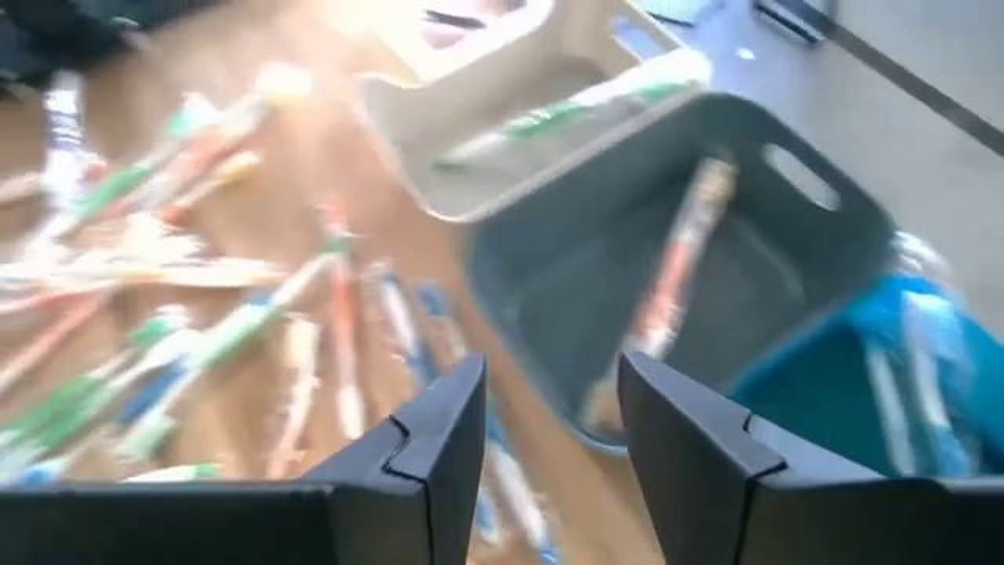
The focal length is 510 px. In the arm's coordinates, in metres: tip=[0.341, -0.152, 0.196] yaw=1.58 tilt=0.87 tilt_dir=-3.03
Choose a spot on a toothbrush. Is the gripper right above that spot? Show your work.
Toothbrush: at (433, 298)
Going straight down, the gripper lands at: (573, 488)
Offset right in the picture ≈ -0.085 m
Offset up in the picture ≈ 0.117 m
Picture right, in the arm's axes = (cos(yaw), sin(yaw)) = (cos(1.58), sin(1.58)) = (-0.009, 1.000)
Picture up, in the arm's axes = (-sin(yaw), cos(yaw)) = (-1.000, -0.009)
Move = offset right · picture right + offset up · picture up = -0.085 · (-0.009, 1.000) + 0.117 · (-1.000, -0.009) = (-0.116, -0.086) m
Goal = tip + move = (0.341, -0.152) + (-0.116, -0.086) = (0.225, -0.238) m
Length of the move = √((-0.116)² + (-0.086)²) = 0.144 m
Lined up (within 0.02 m)? 0.144 ≥ 0.02, so no
